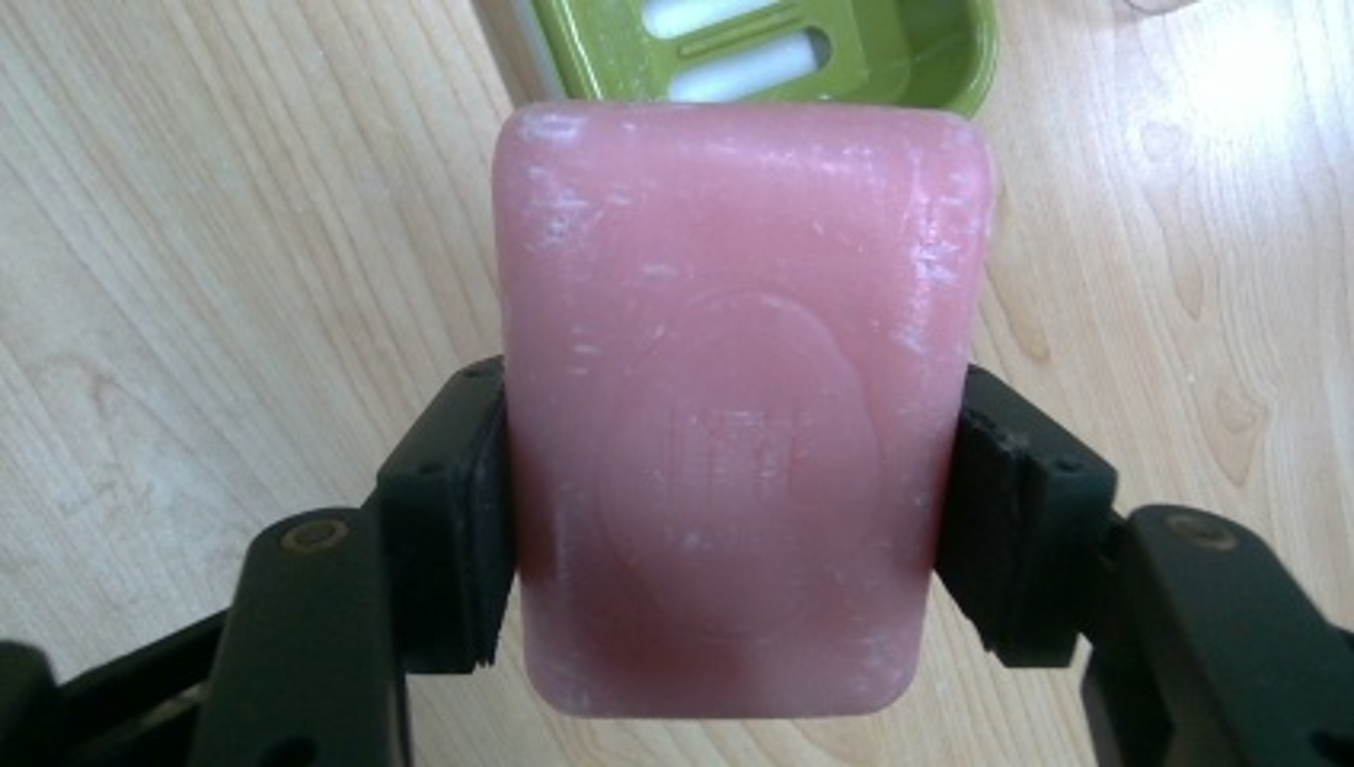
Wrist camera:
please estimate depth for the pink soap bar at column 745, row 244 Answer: 6.1 centimeters.
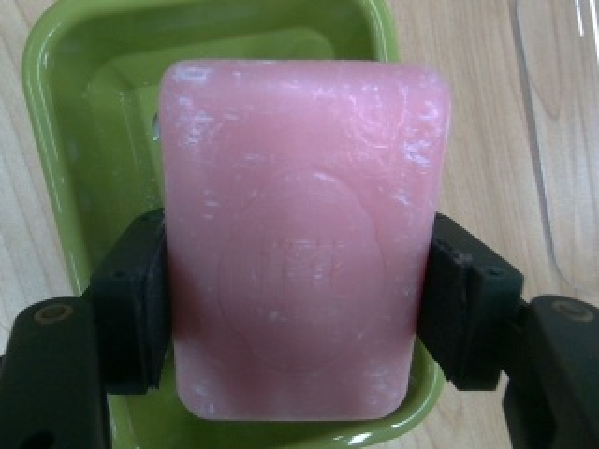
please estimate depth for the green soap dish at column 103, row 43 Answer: 10.3 centimeters.
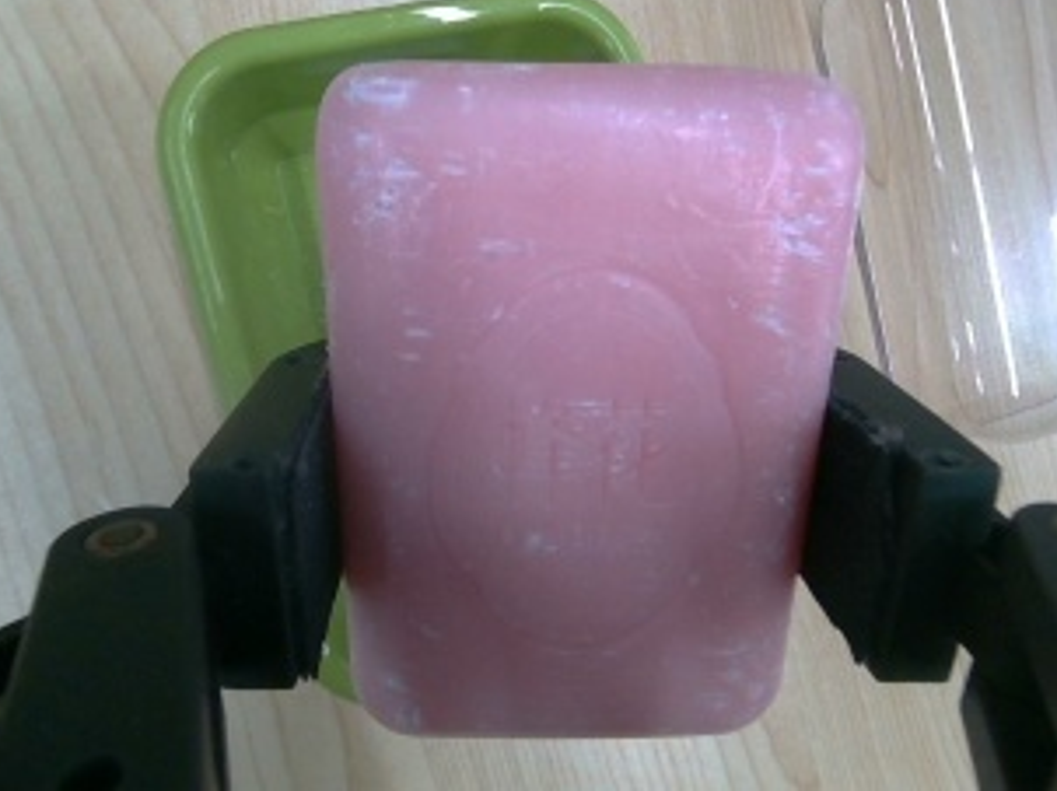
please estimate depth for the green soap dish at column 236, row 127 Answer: 14.5 centimeters.
